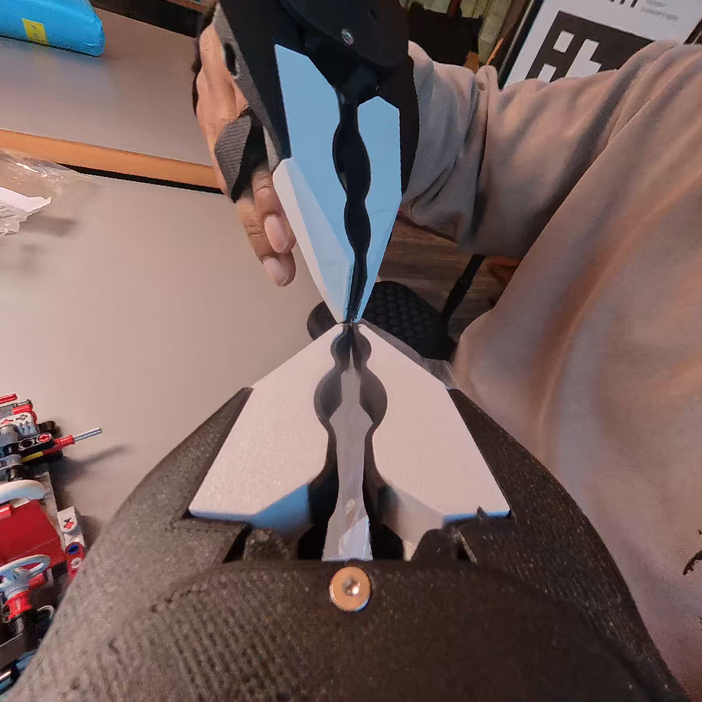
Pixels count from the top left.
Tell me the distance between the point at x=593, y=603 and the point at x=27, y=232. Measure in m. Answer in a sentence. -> distance from the point at x=593, y=603 to the point at x=27, y=232 is roughly 0.536 meters
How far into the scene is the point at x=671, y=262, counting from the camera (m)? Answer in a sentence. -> Looking through the camera, the point at x=671, y=262 is about 0.246 meters away.
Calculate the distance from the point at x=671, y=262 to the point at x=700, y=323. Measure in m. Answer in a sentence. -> From the point at x=671, y=262 to the point at x=700, y=323 it is 0.050 meters.
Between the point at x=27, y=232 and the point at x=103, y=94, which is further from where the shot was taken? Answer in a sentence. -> Seen from the camera, of the point at x=103, y=94 and the point at x=27, y=232 the further one is the point at x=103, y=94.
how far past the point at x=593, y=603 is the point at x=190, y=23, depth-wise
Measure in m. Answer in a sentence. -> Behind the point at x=593, y=603, at a greater camera distance, sits the point at x=190, y=23, by 2.006 meters.
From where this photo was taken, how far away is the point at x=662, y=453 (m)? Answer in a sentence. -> The camera depth at the point at x=662, y=453 is 0.230 meters.
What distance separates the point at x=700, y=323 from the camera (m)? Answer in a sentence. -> Along the camera's viewing axis, the point at x=700, y=323 is 0.228 meters out.
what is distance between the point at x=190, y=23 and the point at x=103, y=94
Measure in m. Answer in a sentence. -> The distance of the point at x=190, y=23 from the point at x=103, y=94 is about 2.131 meters.
